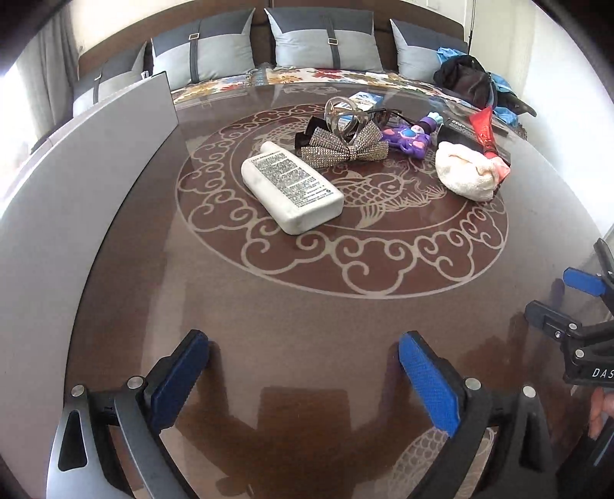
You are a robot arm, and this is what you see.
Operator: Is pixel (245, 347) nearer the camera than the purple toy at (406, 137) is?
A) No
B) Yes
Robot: B
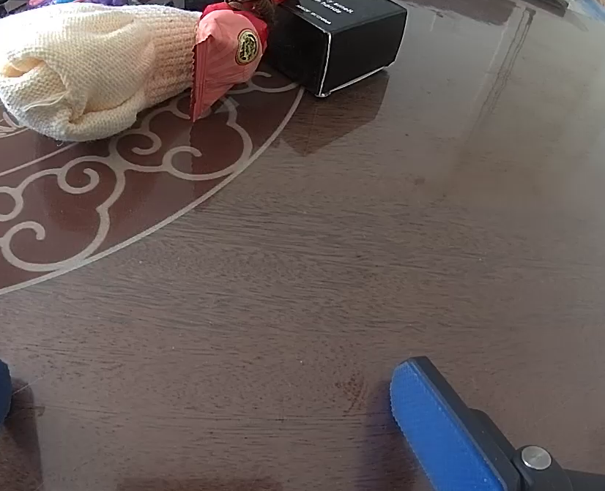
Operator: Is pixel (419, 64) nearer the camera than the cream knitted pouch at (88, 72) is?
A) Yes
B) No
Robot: B
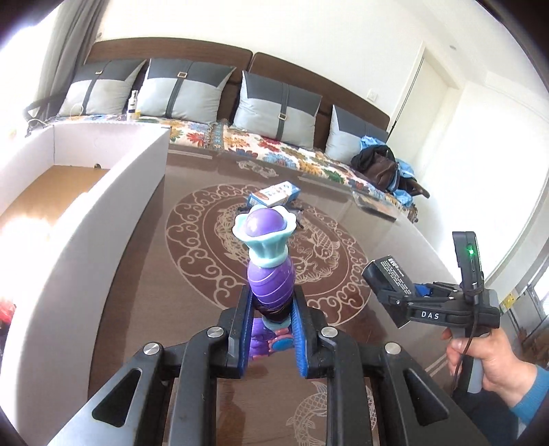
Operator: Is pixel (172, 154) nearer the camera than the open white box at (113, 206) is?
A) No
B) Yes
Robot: A
